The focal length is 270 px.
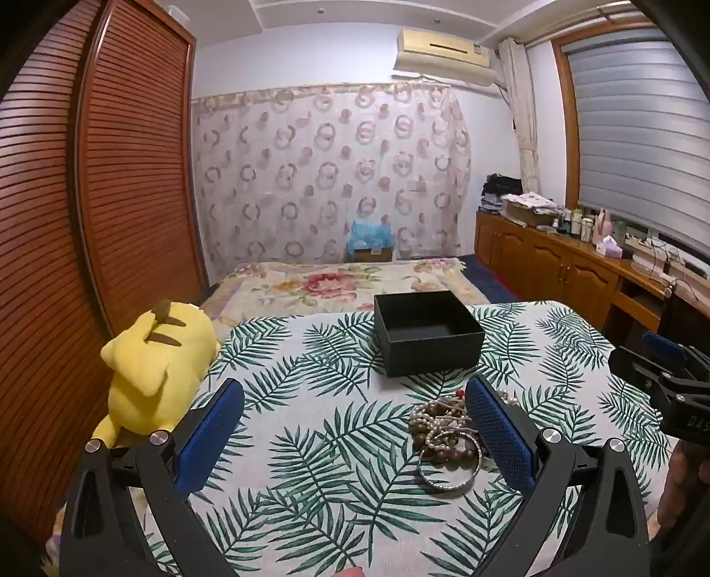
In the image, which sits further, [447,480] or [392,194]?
[392,194]

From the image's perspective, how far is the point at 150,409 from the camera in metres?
0.394

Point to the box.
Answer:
(428,333)

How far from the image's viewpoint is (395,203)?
212.9cm

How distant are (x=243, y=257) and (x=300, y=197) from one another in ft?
2.287

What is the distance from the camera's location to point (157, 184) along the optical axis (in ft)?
2.616

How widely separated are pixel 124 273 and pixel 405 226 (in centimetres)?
202.1

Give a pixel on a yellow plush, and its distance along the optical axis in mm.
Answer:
[155, 364], 441 mm

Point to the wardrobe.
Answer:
(89, 222)

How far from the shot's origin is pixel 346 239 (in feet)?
7.276

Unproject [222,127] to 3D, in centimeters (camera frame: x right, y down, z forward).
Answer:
(-106.7, -140.6, 167.0)

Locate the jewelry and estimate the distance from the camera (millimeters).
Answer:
(446, 437), 231 millimeters

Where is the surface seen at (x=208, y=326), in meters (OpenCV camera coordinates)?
(-0.401, 0.066, 0.672)

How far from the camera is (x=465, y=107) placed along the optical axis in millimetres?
1777

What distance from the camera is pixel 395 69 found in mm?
1592

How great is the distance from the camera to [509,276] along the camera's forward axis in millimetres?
1818

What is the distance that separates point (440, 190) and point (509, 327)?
1.969m

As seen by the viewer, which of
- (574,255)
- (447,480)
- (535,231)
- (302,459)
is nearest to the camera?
(447,480)

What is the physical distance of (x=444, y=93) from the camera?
1.710m

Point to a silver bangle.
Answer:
(448, 473)

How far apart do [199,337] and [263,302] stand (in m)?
0.509

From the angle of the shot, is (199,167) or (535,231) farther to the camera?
(199,167)
